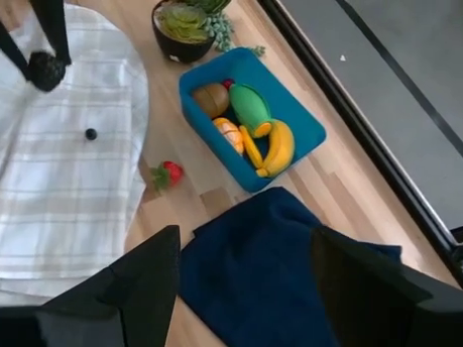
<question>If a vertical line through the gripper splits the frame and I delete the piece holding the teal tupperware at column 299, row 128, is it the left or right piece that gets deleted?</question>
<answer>right</answer>
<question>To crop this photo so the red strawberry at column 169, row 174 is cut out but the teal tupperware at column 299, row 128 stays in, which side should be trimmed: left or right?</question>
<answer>left</answer>
